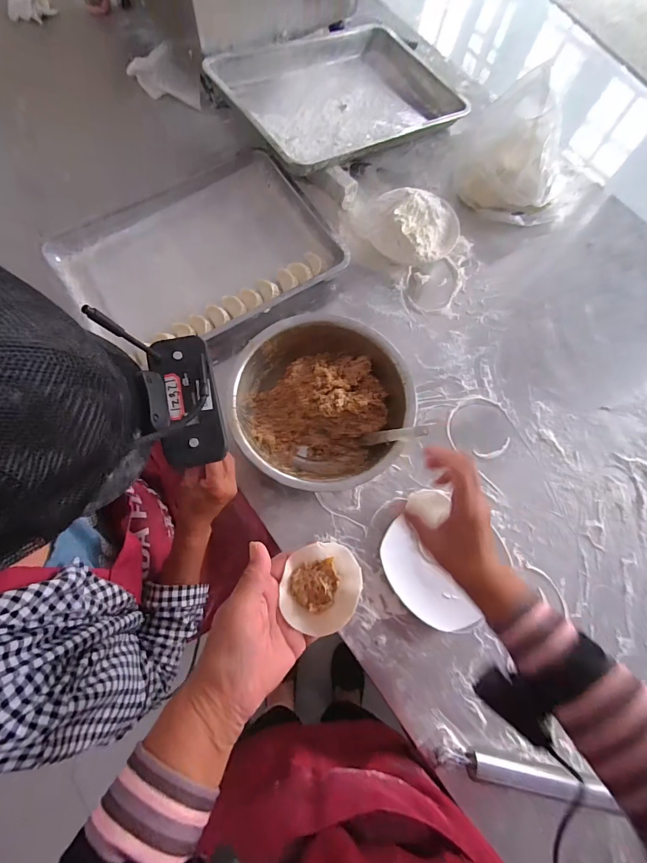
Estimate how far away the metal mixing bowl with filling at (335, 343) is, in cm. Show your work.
Edges: (228, 405), (417, 405)
Actual span ≈ 30.8 cm
Apparent span = 417 − 228 = 189 px
Focal length ≈ 400 px
Distance = focal length × actual span ÷ apparent span = 400 × 30.8 ÷ 189 = 65.2 cm
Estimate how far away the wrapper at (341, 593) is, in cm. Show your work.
Edges: (318, 542), (318, 638)
Actual span ≈ 8.4 cm
Apparent span = 638 − 542 = 96 px
Distance = focal length × actual span ÷ apparent span = 400 × 8.4 ÷ 96 = 35.0 cm
